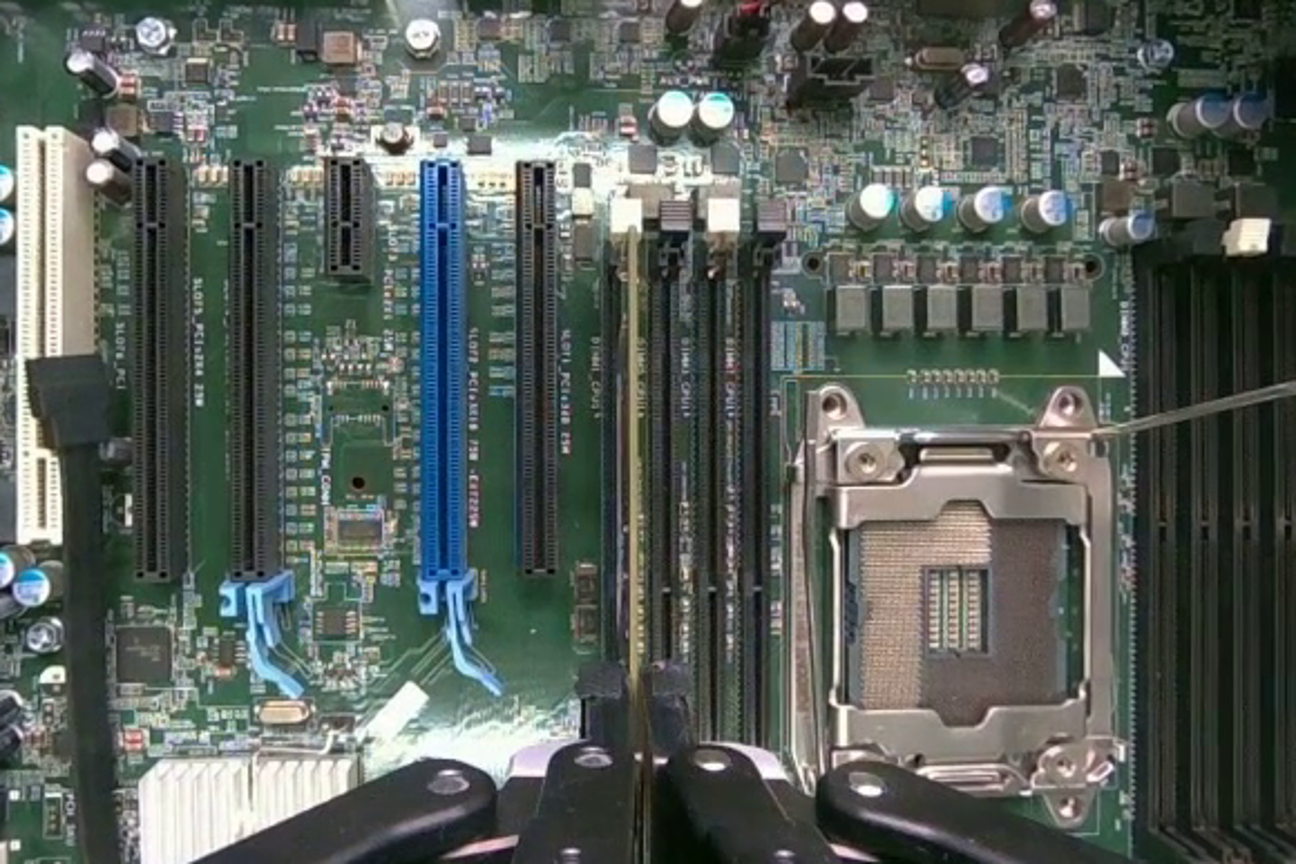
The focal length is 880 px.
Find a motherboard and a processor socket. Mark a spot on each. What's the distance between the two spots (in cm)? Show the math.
Motherboard: pixel (532, 331), depth ≈ 19.5 cm
Processor socket: pixel (955, 545), depth ≈ 20.0 cm
Gap across the image ≈ 10.8 cm
Depth gap = 20.0 - 19.5 = 0.5 cm
Distance = sqrt(gap across the image^2 + depth gap^2) = sqrt(10.8^2 + 0.5^2) = 10.8 cm
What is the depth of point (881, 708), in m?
0.198
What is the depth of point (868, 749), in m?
0.197
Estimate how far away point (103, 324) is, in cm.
19.3
